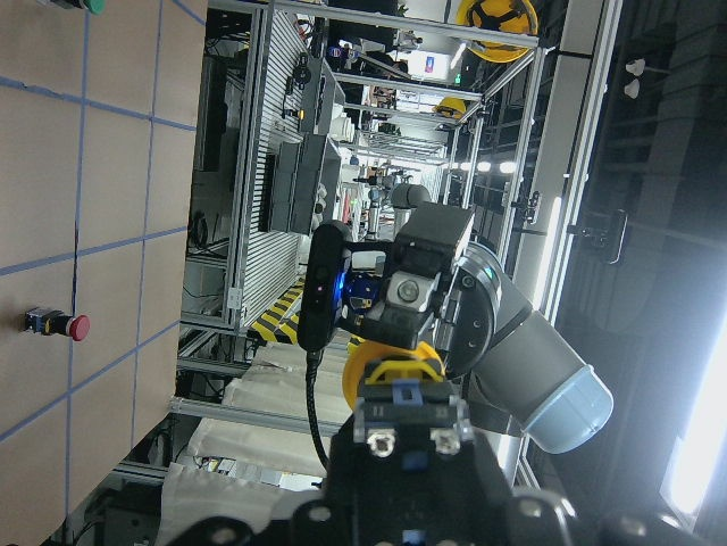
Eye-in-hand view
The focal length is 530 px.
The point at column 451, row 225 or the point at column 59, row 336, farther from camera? the point at column 59, row 336
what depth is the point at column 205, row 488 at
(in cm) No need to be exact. 213 centimetres
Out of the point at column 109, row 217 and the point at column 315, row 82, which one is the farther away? the point at column 315, row 82
